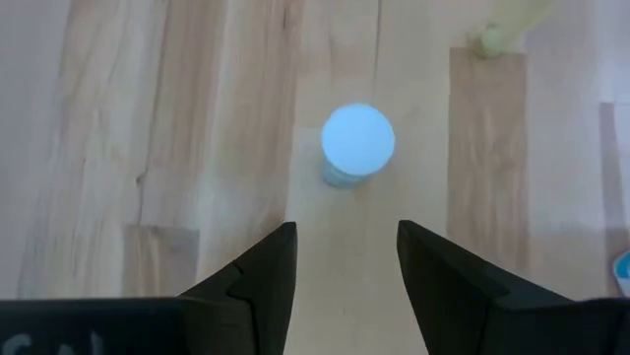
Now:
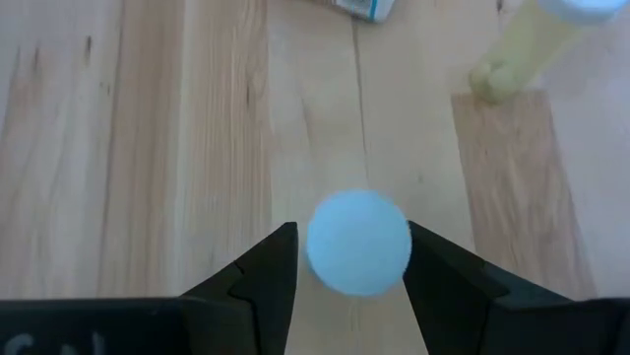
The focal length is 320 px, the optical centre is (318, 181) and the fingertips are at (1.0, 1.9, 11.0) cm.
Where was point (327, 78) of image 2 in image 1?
[352, 16]
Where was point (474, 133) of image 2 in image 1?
[464, 82]
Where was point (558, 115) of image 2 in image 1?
[533, 78]
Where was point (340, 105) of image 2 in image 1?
[359, 40]
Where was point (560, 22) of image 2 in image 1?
out of view
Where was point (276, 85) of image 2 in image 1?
[309, 15]
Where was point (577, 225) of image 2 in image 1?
[526, 168]
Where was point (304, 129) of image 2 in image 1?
[328, 54]
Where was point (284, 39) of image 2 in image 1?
out of view
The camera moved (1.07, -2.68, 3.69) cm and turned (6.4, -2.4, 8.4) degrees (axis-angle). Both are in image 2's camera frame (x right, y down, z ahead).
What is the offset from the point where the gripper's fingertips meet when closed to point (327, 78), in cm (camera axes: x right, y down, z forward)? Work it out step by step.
Match in image 1: (352, 16)
Lens distortion: small
Corrected for the turn = (352, 16) rotated by (-6.4, 2.4, -8.4) degrees = (343, 54)
Disparity in y = 54 − 78 = -24 px
Pixels from centre = 54 − 181 = -127 px
Depth = (focal length × move down − pixels from centre × move ahead) ÷ disparity = (320 × (-2.68) − (-127) × 3.69) ÷ (-24) = (-857.6 − (-468.63)) ÷ (-24) = -388.97 ÷ (-24) = 16.2 cm
Right of the camera = (x − centre x) × depth ÷ focal length = (327 − 318) × 16.2 ÷ 320 = 0.5 cm
Down from the camera = (y − centre y) × depth ÷ focal length = (78 − 181) × 16.2 ÷ 320 = -5.2 cm
Offset = (right, down, depth) − fingertips = (0.5, -5.2, 16.2) − (1.0, 1.9, 11.0) = (-0.5, -7.1, 5.2) cm
Is that point where the fingertips would close? no
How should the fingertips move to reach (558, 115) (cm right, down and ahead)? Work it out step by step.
Match in image 1: (533, 78)
Lens distortion: small
Corrected for the turn = (533, 78) rotated by (-6.4, 2.4, -8.4) degrees = (530, 83)
Disparity in y = 83 − 115 = -32 px
Pixels from centre = 83 − 181 = -98 px
Depth = (focal length × move down − pixels from centre × move ahead) ÷ disparity = (320 × (-2.68) − (-98) × 3.69) ÷ (-32) = (-857.6 − (-361.62)) ÷ (-32) = -495.98 ÷ (-32) = 15.5 cm
Right of the camera ≈ 11.8 cm
Down from the camera ≈ -3.2 cm
Offset = (right, down, depth) − fingertips = (11.8, -3.2, 15.5) − (1.0, 1.9, 11.0) = (10.8, -5.1, 4.5) cm
Is that point where the fingertips would close? no
